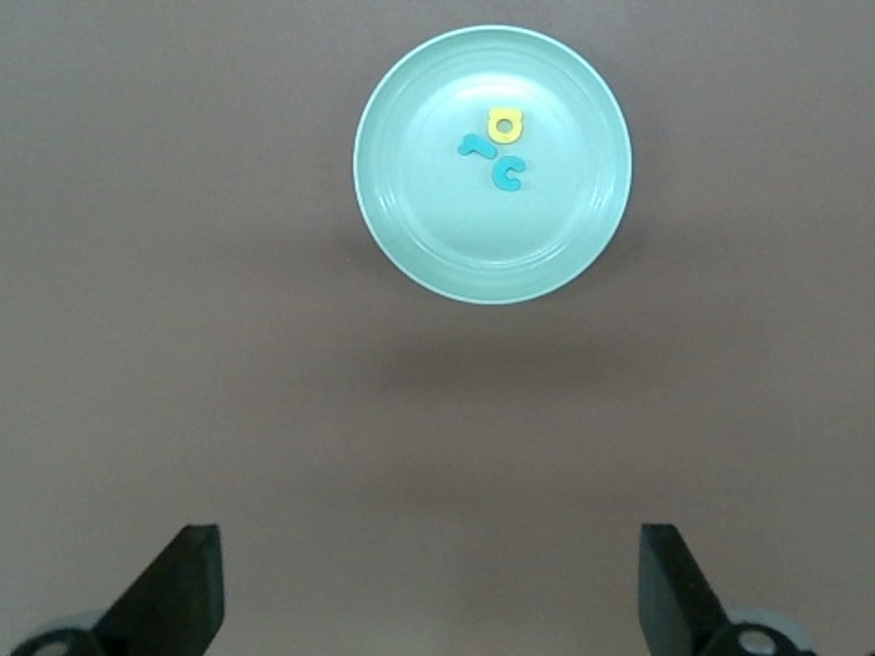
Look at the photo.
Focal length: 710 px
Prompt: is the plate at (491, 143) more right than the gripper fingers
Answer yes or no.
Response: yes

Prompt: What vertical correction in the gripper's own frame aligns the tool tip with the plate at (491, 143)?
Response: up by 12.4 cm

